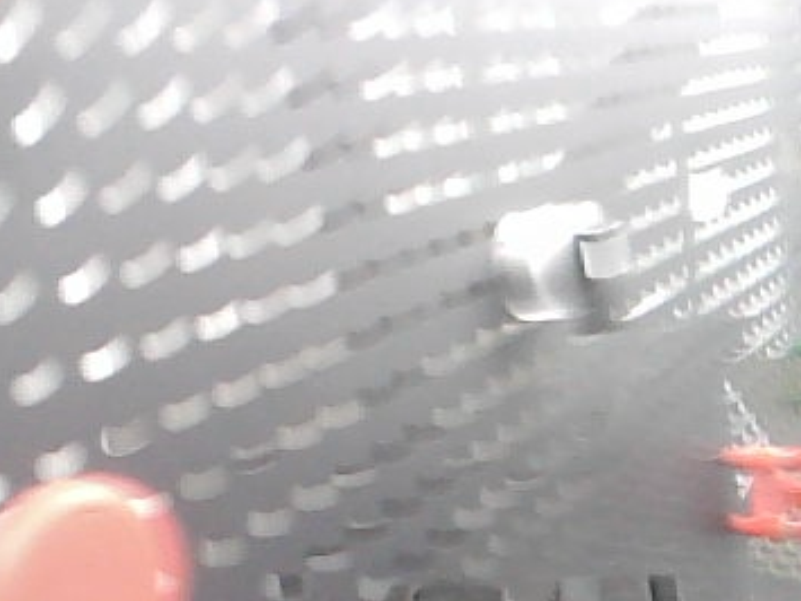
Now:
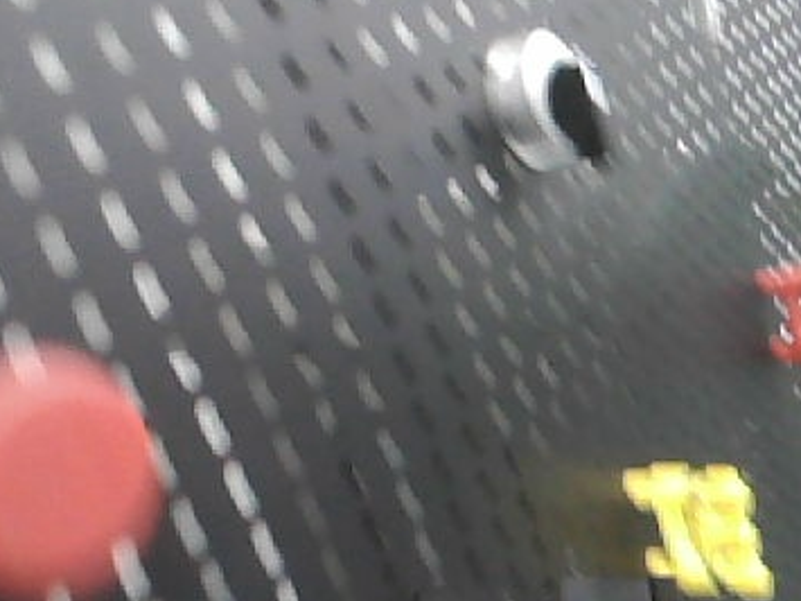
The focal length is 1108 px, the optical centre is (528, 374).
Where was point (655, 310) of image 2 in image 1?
[625, 476]
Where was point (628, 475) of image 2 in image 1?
out of view
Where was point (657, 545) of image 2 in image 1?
out of view
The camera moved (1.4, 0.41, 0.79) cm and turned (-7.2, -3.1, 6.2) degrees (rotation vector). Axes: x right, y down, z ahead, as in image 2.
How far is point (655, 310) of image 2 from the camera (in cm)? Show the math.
Match in image 1: (625, 476)
Lens distortion: small
Corrected for the turn = (625, 476) rotated by (7.2, 3.1, -6.2) degrees = (688, 323)
Parallax in x = 688 − 655 = 33 px
Pixels from centre = 688 − 528 = 160 px
Depth = (focal length × move right − pixels from centre × move ahead) / parallax = (1108 × 1.4 − 160 × 0.79) / 33 = (1551.2 − 126.4) / 33 = 1424.8 / 33 = 43.2 cm
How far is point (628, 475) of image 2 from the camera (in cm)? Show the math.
Match in image 1: out of view, so can't triangulate
Estimated depth ≈ 39.7 cm
